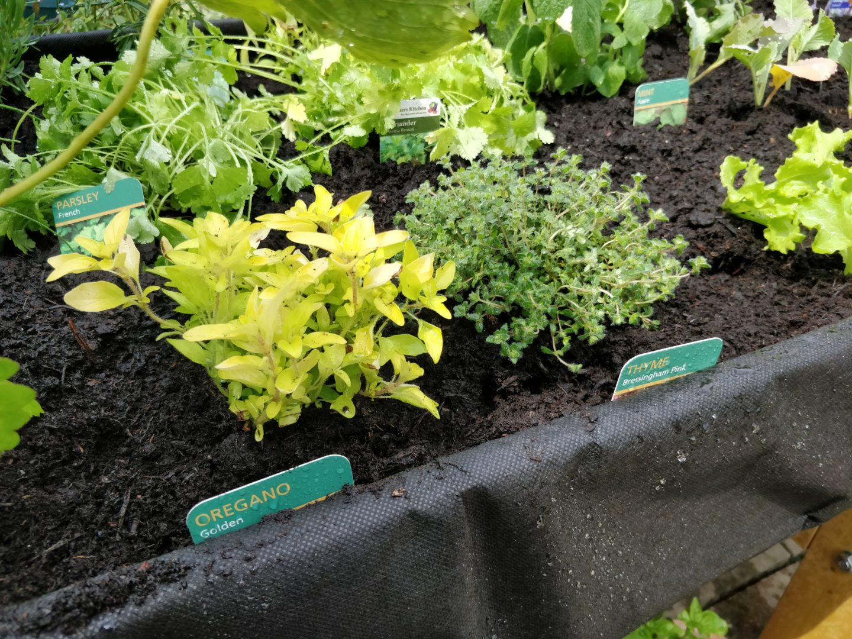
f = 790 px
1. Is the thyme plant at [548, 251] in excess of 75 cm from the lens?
no
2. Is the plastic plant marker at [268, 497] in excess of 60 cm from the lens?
no
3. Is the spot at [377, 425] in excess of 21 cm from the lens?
yes
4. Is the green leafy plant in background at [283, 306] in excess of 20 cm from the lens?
yes
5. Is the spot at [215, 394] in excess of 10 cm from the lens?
yes
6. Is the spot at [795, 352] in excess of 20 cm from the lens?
yes
